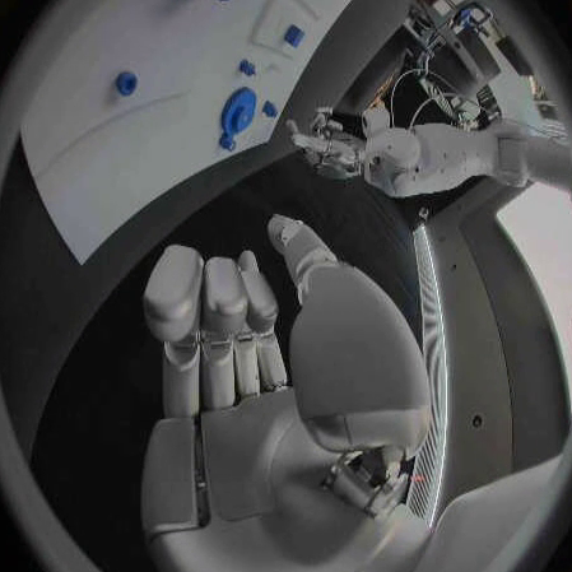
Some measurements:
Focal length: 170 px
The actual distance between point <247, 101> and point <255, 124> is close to 0.09 meters.
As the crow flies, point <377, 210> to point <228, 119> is 1.85 meters.
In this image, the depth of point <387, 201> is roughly 1.93 meters.
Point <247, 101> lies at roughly 0.17 meters from the camera.
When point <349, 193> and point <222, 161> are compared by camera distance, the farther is point <349, 193>.
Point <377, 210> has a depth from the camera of 1.62 meters.
